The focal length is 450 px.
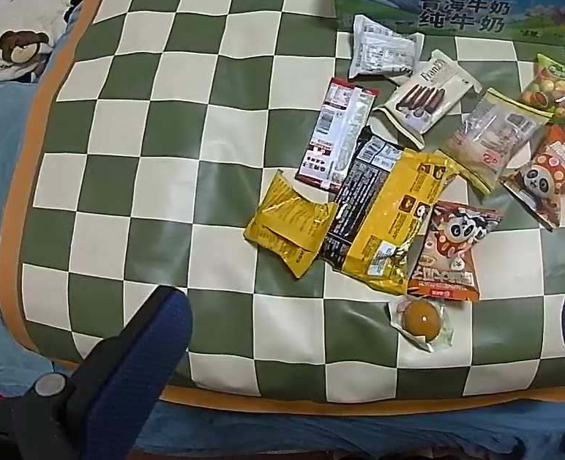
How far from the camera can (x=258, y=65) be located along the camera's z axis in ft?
1.739

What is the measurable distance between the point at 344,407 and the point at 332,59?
418 millimetres

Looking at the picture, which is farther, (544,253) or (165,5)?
(165,5)

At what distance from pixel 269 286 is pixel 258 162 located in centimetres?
14.0

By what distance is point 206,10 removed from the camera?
1.820 ft

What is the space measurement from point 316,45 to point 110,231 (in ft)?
1.113

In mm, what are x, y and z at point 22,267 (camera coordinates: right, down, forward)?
(-337, 62, 507)

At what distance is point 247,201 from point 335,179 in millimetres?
101

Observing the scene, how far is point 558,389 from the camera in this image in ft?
1.449

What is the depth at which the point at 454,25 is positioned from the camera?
0.474 meters

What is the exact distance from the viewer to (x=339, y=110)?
497 mm

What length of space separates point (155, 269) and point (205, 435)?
318 mm

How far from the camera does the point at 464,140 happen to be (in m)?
0.439

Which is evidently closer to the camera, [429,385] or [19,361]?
[429,385]

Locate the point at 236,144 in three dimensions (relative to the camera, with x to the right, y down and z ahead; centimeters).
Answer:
(-5.5, -9.7, 51.3)

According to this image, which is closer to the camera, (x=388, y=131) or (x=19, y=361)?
(x=388, y=131)

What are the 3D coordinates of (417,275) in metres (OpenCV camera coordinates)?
(0.135, 0.048, 0.440)

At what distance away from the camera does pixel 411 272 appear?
44.8 centimetres

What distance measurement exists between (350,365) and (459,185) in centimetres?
22.7

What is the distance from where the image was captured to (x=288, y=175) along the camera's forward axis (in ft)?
1.640

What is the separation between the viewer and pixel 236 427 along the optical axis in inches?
25.24
